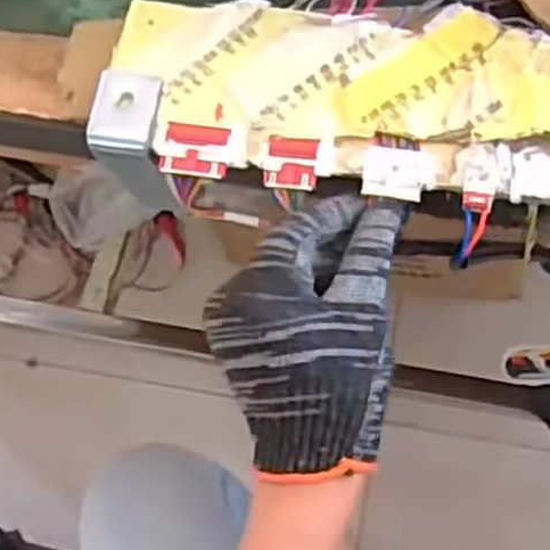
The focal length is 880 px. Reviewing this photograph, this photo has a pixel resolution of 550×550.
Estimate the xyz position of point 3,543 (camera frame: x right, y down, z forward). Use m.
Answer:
(-0.241, 0.242, 0.841)

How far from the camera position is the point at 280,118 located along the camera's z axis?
42.0cm

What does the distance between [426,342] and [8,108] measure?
78.7 cm

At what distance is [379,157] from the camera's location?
408 mm

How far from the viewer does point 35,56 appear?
18.53 inches

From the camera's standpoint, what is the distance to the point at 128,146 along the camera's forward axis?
0.434m

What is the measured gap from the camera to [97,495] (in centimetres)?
70.6

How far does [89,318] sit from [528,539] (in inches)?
22.69

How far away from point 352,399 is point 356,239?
7.3 centimetres

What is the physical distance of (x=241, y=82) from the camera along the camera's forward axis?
42.9cm

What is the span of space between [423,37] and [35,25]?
21.1 centimetres

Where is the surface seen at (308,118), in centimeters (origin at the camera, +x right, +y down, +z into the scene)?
(1.6, -7.5, 41.9)

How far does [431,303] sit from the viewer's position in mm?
1143

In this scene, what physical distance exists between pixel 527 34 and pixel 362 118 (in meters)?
0.091

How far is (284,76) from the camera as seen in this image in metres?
0.426

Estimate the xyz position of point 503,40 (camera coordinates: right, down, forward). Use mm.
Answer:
(111, -114, 411)

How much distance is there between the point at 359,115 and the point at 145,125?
10.4 centimetres

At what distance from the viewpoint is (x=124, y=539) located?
0.693 meters
